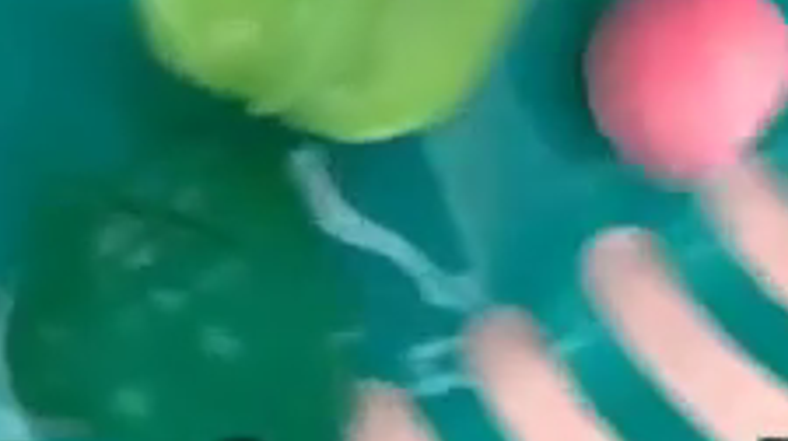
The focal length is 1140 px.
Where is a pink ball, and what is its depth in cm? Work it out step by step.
Location: (695, 50)
Endpoints: (618, 1), (754, 137)
Size in pixels = √((754 - 618)² + (137 - 1)²) = 192 px
Actual size ≈ 3.1 cm
Depth = focal length · actual size / size in pixels = 1140 · 3.1 / 192 = 18.4 cm
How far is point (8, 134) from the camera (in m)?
0.171
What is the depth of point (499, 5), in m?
0.150
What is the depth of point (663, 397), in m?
0.201
